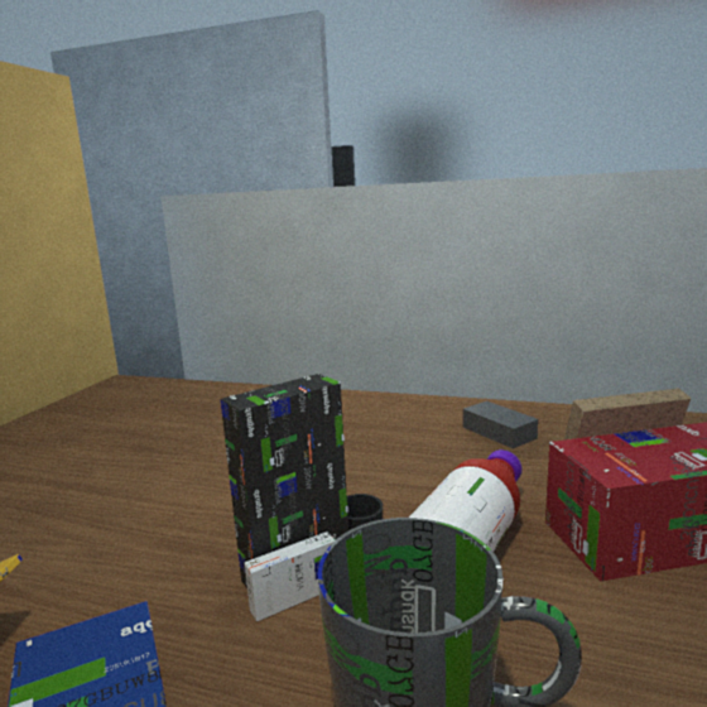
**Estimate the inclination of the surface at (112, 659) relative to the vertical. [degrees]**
90 degrees

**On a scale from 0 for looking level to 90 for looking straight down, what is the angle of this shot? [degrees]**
16 degrees

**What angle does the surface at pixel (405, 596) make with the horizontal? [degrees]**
85 degrees

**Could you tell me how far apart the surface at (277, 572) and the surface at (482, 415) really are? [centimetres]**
32 centimetres

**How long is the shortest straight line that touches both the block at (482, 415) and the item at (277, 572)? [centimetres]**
26 centimetres

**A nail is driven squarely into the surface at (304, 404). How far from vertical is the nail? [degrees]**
90 degrees

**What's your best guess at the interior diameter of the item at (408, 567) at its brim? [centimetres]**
8 centimetres

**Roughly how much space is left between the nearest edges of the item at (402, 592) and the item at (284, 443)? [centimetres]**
8 centimetres

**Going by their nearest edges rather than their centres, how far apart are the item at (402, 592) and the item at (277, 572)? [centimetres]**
7 centimetres

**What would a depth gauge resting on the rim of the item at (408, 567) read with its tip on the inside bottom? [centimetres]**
8 centimetres

